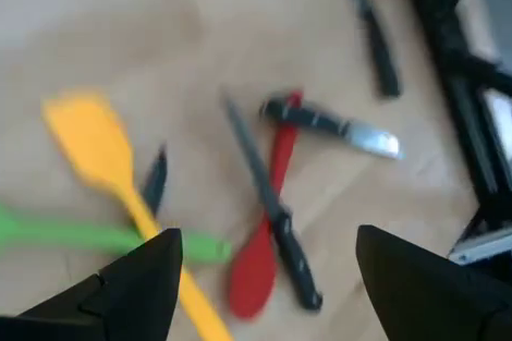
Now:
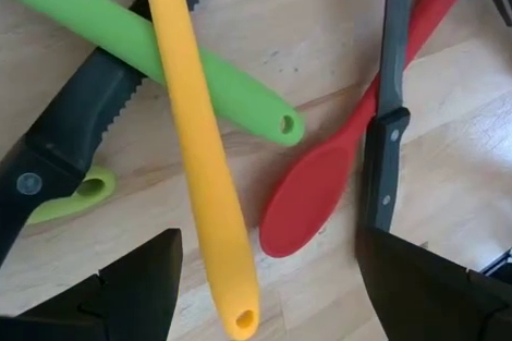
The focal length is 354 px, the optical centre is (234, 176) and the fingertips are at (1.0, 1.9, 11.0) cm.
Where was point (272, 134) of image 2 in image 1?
[210, 257]
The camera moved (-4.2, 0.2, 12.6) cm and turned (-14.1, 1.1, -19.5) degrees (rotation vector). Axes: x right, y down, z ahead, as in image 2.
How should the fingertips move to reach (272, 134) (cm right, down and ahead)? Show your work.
Match in image 1: (210, 257)
Lens distortion: small
Corrected for the turn = (210, 257) rotated by (14.1, -1.1, 19.5) degrees = (193, 157)
Shift in x = 193 - 272 = -79 px
Pixels from centre = 193 - 234 = -41 px
Depth = (focal length * move right - pixels from centre * move ahead) / shift = (354 * (-4.2) - (-41) * 12.6) / (-79) = (-1486.8 - (-516.6)) / (-79) = -970.2 / (-79) = 12.3 cm
Right of the camera = (x - centre x) * depth / focal length = (272 - 234) * 12.3 / 354 = 1.3 cm
Down from the camera = (y - centre y) * depth / focal length = (134 - 176) * 12.3 / 354 = -1.5 cm
From the fingertips = (right, down, depth) - fingertips = (1.3, -1.5, 12.3) - (1.0, 1.9, 11.0) = (0.3, -3.4, 1.3) cm
If I closed now, would that point be between the fingertips? no
